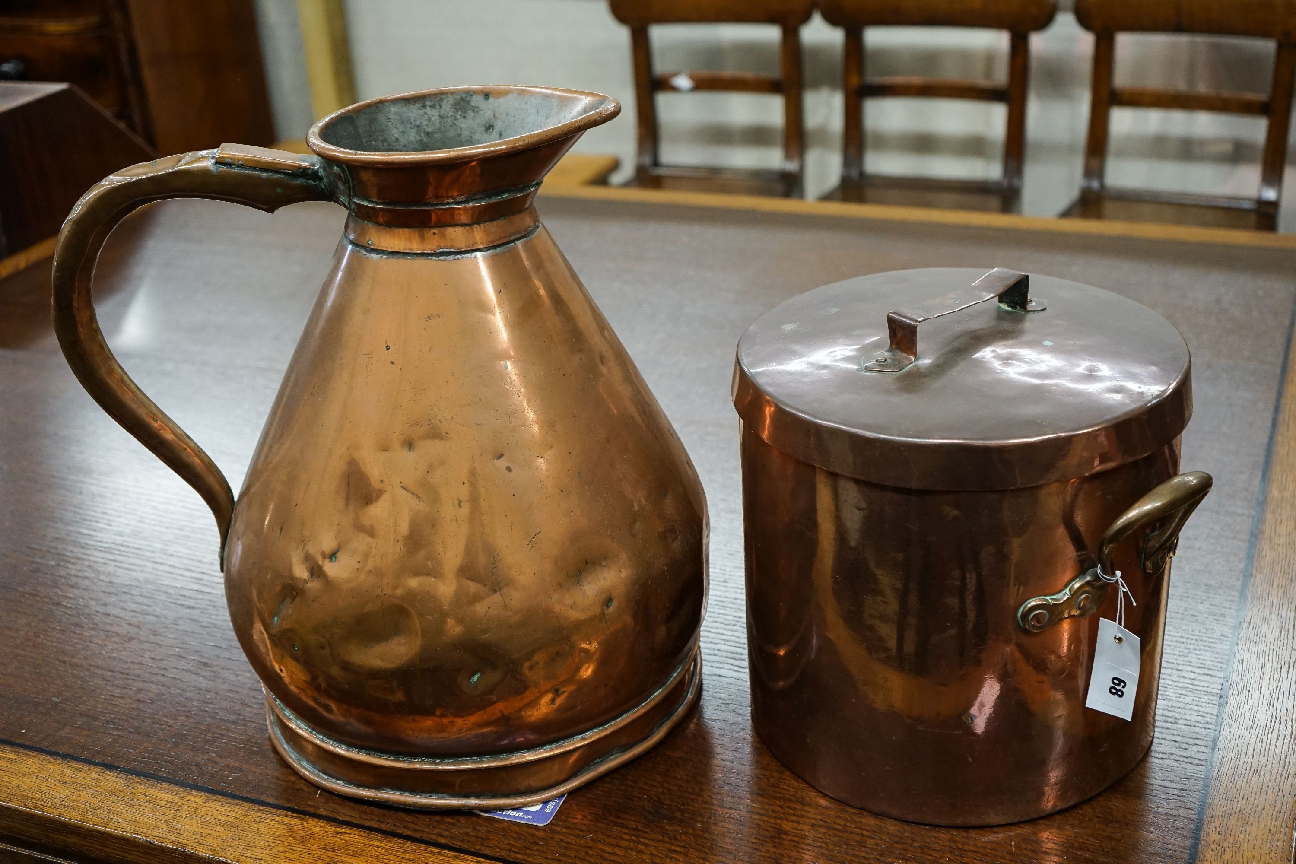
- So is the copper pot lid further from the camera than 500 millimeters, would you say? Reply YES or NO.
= YES
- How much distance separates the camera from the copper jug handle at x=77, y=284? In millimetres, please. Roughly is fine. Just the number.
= 1044
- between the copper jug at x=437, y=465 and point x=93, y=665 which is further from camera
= point x=93, y=665
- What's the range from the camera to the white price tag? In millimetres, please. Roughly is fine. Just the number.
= 1007
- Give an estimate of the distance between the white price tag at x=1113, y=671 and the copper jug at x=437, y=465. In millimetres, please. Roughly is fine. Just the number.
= 378
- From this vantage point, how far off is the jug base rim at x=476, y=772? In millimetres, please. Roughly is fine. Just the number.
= 1059
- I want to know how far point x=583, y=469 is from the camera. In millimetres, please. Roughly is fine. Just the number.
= 1008
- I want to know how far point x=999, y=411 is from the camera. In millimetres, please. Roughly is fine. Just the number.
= 945
